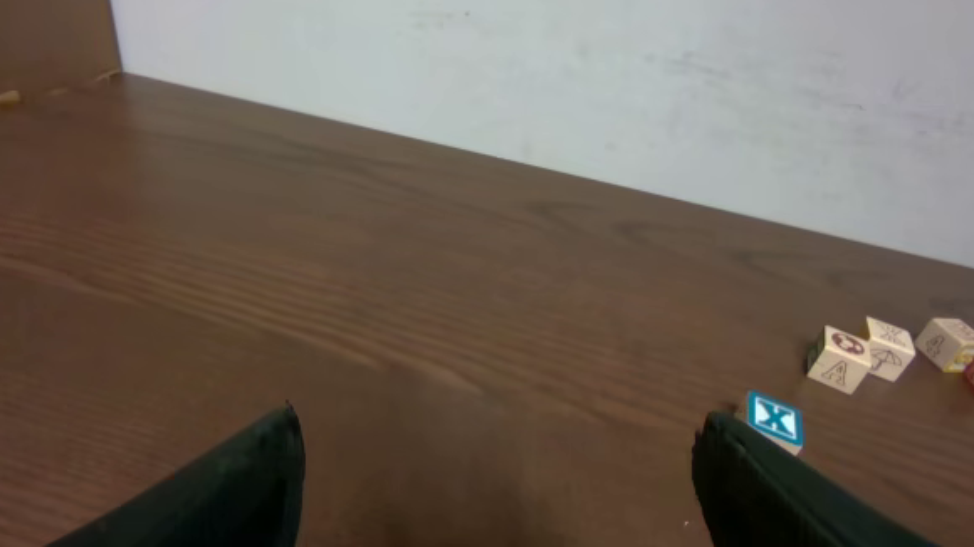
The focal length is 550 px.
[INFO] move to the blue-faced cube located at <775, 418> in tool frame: Right 15.3 cm, down 14.7 cm, forward 15.8 cm.
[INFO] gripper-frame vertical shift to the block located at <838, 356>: Down 15.8 cm.
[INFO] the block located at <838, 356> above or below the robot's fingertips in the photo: Above.
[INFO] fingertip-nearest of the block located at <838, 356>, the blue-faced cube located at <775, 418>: The blue-faced cube.
